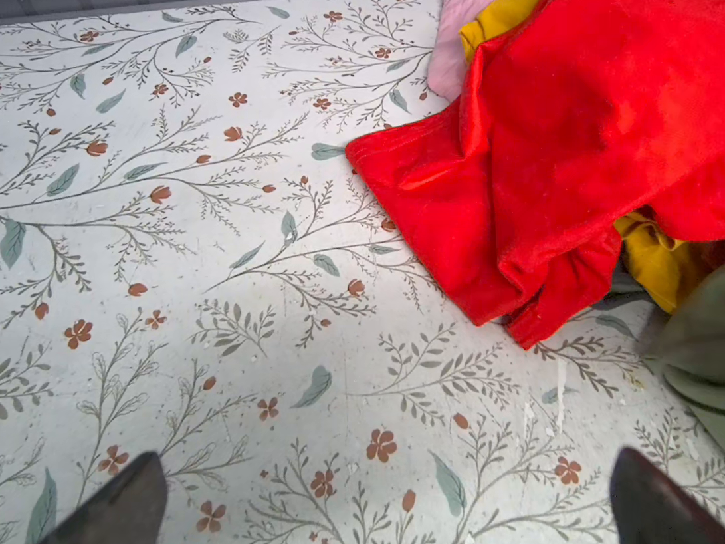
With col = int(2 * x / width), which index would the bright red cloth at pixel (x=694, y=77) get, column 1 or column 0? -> Column 1
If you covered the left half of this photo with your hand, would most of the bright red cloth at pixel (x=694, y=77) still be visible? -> Yes
